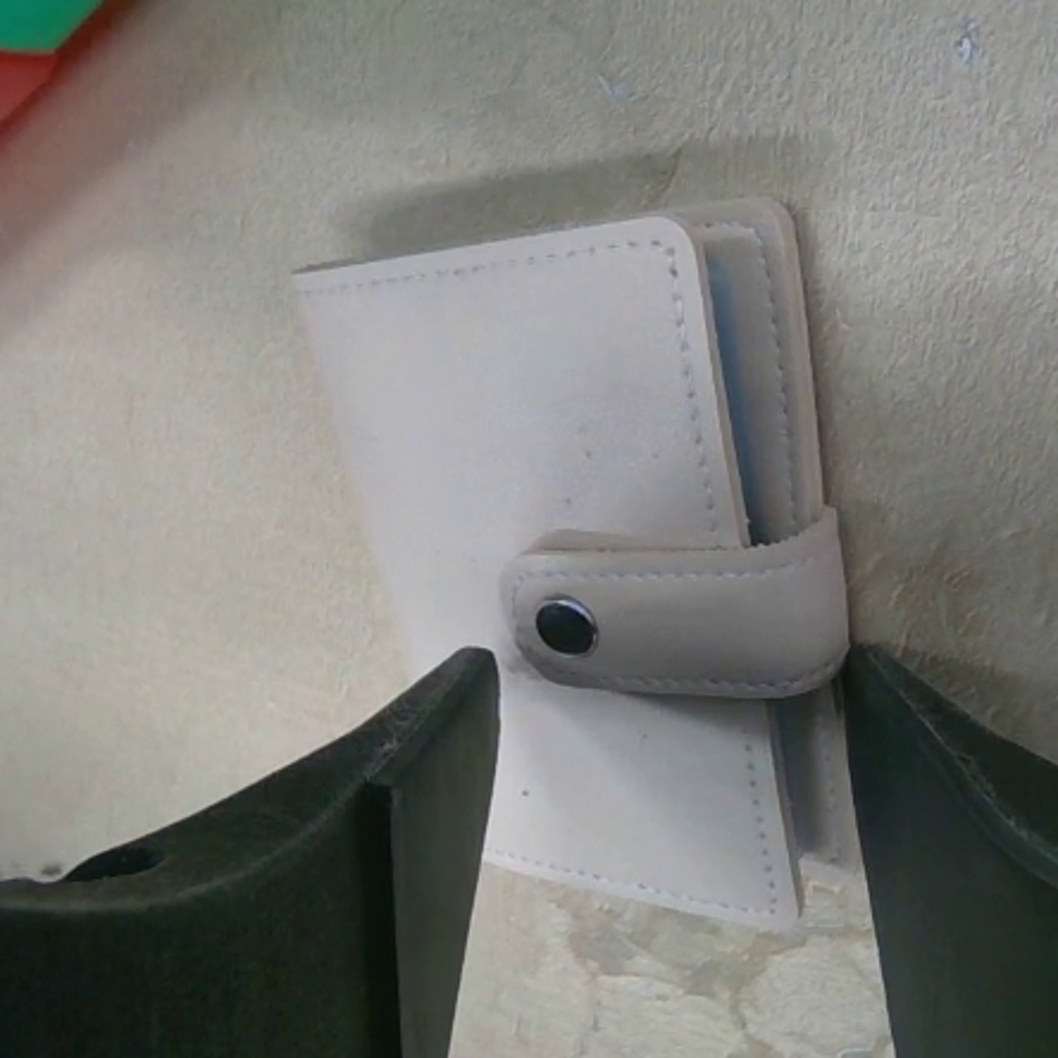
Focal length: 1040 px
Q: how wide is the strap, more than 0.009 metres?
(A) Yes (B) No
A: (A)
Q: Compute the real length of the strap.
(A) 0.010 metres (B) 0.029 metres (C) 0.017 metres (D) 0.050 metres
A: (D)
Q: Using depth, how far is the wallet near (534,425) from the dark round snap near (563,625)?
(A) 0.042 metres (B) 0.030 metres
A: (B)
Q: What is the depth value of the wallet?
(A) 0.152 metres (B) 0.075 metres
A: (A)
